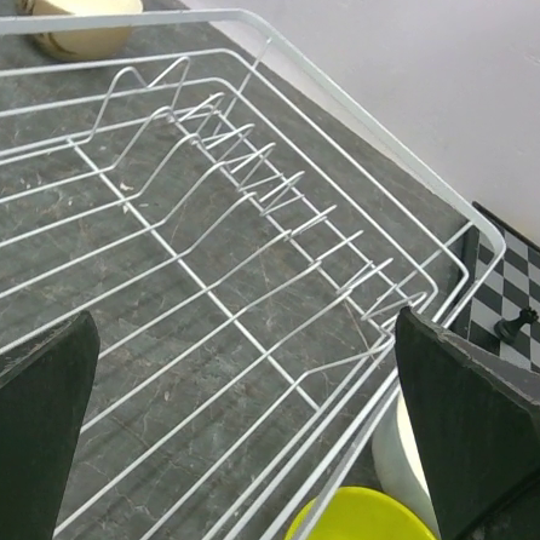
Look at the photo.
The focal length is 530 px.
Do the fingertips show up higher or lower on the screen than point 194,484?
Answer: higher
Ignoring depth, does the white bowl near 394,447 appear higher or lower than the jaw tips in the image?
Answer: lower
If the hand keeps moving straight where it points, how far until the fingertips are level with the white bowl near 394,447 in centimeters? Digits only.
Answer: 2.9
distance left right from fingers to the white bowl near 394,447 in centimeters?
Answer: right by 8.6
